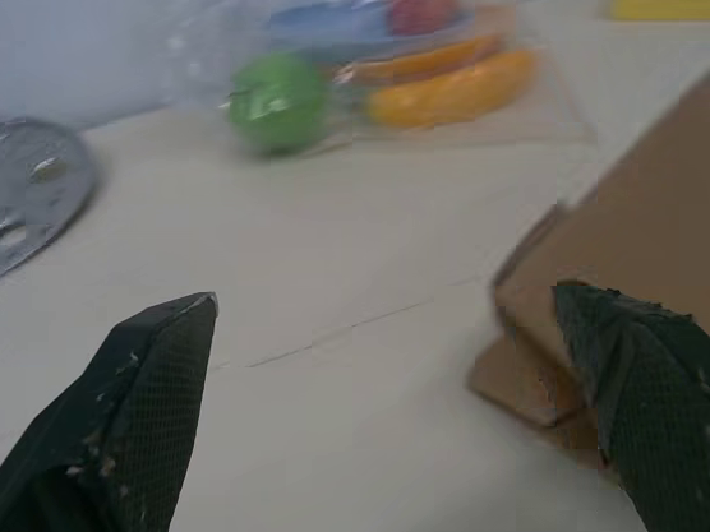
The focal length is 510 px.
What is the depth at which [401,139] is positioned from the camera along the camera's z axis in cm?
37.8

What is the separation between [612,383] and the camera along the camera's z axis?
0.08 meters

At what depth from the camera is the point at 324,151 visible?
381 millimetres

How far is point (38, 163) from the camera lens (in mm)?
400

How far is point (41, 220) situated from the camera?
1.149 feet

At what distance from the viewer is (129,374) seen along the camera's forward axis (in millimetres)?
66

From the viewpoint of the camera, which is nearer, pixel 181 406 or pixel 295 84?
pixel 181 406

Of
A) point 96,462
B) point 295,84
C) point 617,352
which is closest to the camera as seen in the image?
point 96,462

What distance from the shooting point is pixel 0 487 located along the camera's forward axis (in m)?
0.06

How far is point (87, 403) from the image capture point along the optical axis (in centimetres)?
6.2

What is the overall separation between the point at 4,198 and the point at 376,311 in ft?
1.02

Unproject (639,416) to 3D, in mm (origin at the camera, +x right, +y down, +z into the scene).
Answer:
(44, 23, 76)

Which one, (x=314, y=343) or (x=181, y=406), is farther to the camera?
(x=314, y=343)

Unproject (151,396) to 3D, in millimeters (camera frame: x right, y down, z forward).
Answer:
(-28, 18, 69)

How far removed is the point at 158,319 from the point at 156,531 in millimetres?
31

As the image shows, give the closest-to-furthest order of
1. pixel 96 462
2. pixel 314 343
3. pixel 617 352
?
pixel 96 462
pixel 617 352
pixel 314 343

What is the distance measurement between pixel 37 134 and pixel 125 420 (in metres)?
0.46

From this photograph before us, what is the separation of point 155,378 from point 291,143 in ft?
1.04

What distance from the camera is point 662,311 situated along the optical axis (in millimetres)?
78

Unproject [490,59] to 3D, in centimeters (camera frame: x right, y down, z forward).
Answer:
(10.6, -16.1, 38.8)

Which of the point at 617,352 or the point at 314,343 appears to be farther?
the point at 314,343

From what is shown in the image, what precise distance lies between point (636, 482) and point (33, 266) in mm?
355
